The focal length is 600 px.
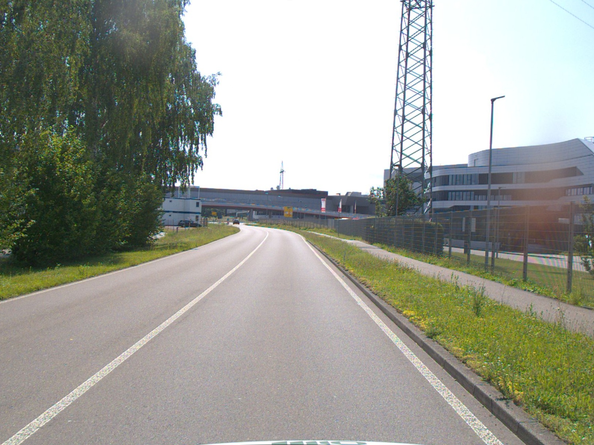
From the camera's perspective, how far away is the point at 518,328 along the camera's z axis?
7958mm

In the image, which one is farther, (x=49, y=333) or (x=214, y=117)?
(x=214, y=117)

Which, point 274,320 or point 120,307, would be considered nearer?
point 274,320

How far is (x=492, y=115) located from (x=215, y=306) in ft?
67.6

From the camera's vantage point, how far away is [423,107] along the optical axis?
60913mm

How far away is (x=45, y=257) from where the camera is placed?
19.3 meters

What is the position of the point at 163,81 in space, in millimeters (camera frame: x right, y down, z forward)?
(-5750, -5797, 25700)

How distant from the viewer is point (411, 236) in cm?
3086

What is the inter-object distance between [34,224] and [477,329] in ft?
40.4

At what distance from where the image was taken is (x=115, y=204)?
78.7 feet

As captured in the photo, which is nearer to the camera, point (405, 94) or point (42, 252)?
point (42, 252)

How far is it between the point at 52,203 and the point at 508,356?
15.6 m

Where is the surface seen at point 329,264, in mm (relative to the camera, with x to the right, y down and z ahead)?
(1141, 1445, 21470)

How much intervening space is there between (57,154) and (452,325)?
14562 mm

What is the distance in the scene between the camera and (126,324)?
8846 millimetres

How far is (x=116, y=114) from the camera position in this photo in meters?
28.7

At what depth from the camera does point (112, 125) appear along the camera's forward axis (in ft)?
95.6

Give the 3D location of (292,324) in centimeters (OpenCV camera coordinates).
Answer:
(-7, 145, 896)

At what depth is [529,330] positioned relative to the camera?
7.73m

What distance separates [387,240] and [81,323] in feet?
102

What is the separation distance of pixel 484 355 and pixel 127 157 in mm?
26292

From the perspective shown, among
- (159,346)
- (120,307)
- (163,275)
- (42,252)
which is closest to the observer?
(159,346)

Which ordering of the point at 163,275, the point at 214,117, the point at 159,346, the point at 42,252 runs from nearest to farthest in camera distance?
1. the point at 159,346
2. the point at 163,275
3. the point at 42,252
4. the point at 214,117
